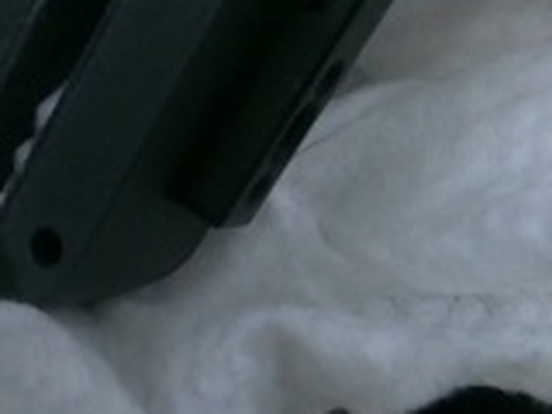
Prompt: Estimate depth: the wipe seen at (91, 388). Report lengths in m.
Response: 0.055 metres.

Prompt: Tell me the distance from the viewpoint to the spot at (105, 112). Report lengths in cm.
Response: 5.2 centimetres.

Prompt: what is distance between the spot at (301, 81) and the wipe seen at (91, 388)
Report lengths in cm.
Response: 2.8 centimetres.

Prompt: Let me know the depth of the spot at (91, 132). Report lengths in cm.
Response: 5.2 centimetres.

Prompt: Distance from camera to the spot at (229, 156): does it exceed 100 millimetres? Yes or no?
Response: No.

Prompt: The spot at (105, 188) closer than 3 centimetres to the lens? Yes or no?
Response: No.

